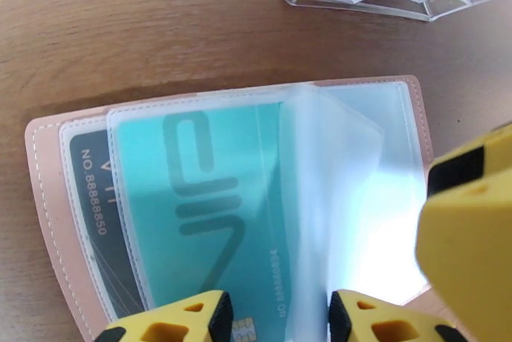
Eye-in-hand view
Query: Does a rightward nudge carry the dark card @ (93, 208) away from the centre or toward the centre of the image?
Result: toward the centre
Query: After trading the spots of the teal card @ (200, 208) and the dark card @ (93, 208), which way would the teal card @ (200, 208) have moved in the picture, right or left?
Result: left
